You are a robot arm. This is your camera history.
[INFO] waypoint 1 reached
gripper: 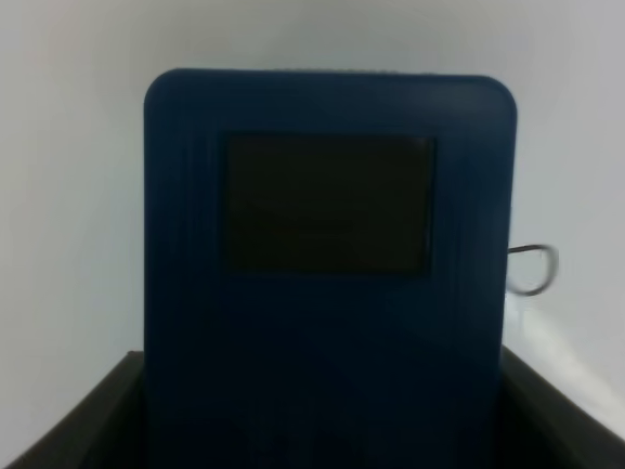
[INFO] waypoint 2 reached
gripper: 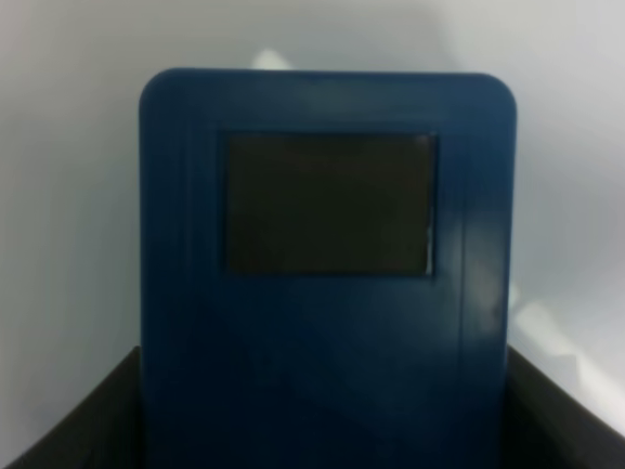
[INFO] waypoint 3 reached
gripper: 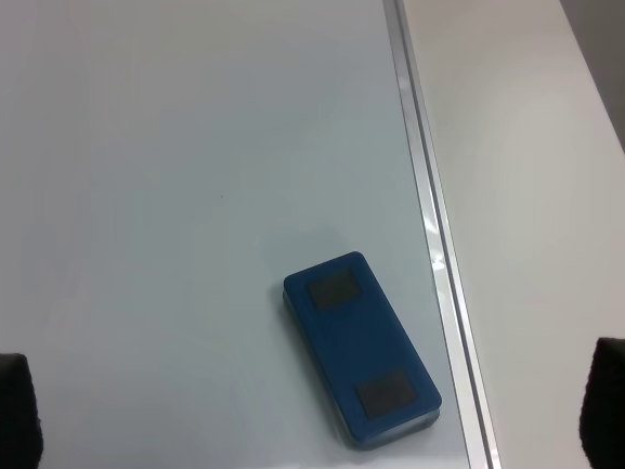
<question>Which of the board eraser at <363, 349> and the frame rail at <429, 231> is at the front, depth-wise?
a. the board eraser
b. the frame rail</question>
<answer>a</answer>
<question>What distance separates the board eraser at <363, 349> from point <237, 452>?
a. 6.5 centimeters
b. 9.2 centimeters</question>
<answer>b</answer>
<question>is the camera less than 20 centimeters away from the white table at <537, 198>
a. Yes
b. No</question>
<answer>b</answer>
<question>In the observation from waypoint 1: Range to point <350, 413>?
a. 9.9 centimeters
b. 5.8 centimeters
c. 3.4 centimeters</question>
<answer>a</answer>
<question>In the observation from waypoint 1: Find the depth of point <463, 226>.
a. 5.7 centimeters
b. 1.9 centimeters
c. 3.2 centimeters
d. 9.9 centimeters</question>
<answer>d</answer>
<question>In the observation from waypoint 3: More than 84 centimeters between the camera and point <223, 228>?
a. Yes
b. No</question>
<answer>b</answer>
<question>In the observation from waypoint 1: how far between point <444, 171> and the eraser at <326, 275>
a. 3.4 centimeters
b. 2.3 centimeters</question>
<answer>b</answer>
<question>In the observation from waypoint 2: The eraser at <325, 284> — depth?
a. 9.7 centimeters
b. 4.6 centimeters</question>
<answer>a</answer>
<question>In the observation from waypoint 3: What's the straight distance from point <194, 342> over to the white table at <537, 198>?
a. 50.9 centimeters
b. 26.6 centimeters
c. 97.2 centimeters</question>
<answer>b</answer>
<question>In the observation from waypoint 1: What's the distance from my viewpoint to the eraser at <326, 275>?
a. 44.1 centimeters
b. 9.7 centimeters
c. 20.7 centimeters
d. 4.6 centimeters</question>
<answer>b</answer>
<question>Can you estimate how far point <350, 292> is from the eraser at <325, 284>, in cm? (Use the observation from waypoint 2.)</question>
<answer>0.4 centimeters</answer>
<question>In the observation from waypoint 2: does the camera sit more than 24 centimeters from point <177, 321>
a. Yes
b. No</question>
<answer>b</answer>
